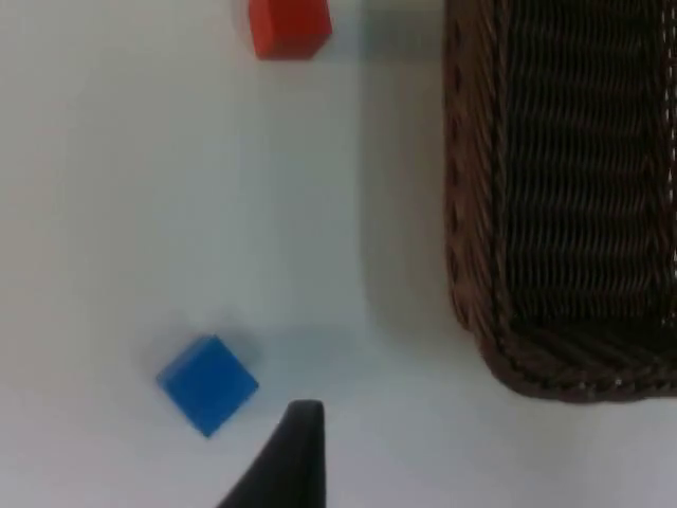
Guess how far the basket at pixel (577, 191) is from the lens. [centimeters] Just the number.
36.9
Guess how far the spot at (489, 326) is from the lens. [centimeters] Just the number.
28.2
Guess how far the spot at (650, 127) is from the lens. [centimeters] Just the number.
39.7
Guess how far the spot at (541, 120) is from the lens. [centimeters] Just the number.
36.6
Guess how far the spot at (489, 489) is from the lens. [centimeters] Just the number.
34.2
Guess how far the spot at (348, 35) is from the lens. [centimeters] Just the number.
33.8
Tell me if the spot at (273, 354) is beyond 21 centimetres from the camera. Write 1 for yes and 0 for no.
1
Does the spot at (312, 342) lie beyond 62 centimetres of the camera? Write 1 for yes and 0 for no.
0
